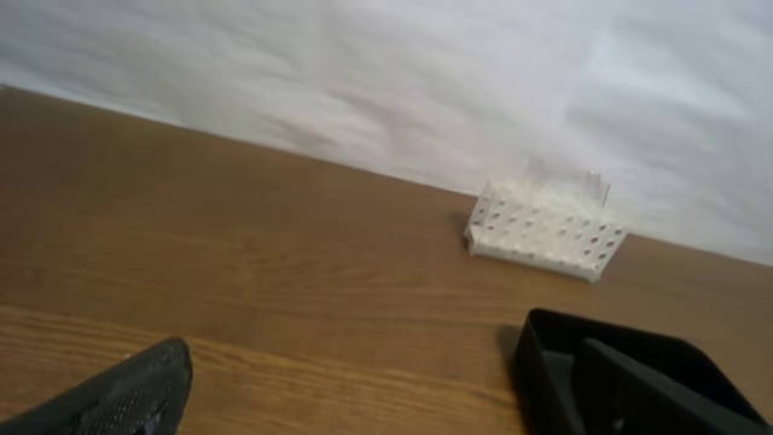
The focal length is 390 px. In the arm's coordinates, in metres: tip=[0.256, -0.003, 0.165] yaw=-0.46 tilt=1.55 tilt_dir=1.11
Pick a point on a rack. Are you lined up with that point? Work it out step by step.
Rack: pixel (545, 226)
Where the gripper would land if lowered straight down: below the picture
Gap right in the picture ≈ 0.220 m
Gap up in the picture ≈ 0.373 m
Picture right, in the arm's axes = (cos(yaw), sin(yaw)) = (cos(-0.46), sin(-0.46)) = (0.896, -0.444)
Picture up, in the arm's axes = (-sin(yaw), cos(yaw)) = (0.444, 0.896)
Move = gap right * picture right + gap up * picture up = 0.220 * (0.896, -0.444) + 0.373 * (0.444, 0.896) = (0.363, 0.237) m
Goal = tip + move = (0.256, -0.003) + (0.363, 0.237) = (0.619, 0.234) m
Distance to move = sqrt(0.363^2 + 0.237^2) = 0.434 m
Lined up (within 0.02 m)? 0.434 >= 0.02, so no
